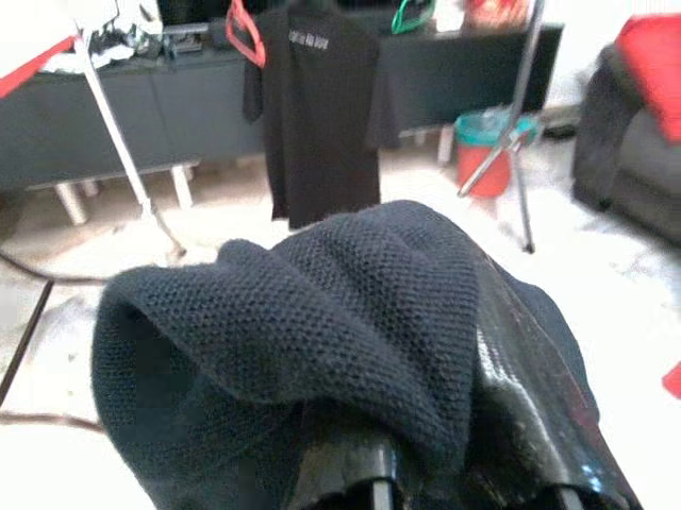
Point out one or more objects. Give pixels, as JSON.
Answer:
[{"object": "black short-sleeved T-shirt", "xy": [314, 118]}, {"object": "green hanger", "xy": [413, 16]}, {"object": "dark knitted garment", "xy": [318, 319]}]

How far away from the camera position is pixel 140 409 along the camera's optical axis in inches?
3.19

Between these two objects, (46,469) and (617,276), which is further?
(617,276)

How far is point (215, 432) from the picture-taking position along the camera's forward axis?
7.6 cm

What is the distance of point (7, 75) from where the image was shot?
2.065 ft

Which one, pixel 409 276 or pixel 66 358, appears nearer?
pixel 409 276

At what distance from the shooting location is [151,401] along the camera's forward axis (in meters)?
0.08

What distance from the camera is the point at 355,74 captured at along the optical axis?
0.95 meters

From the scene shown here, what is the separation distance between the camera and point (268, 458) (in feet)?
0.25

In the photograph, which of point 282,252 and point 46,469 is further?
point 46,469

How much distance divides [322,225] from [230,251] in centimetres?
1.5

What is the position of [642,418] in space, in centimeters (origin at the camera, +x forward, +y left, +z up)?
(88.4, -63.2, -36.0)

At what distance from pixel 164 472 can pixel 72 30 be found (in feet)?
3.36

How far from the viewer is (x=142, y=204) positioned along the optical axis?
1024 mm

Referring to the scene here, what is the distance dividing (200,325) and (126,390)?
34mm

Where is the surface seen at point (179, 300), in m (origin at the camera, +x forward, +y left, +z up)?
(0.061, 0.023, -0.008)

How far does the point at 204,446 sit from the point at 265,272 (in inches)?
1.55

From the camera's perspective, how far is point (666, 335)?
1.04 meters
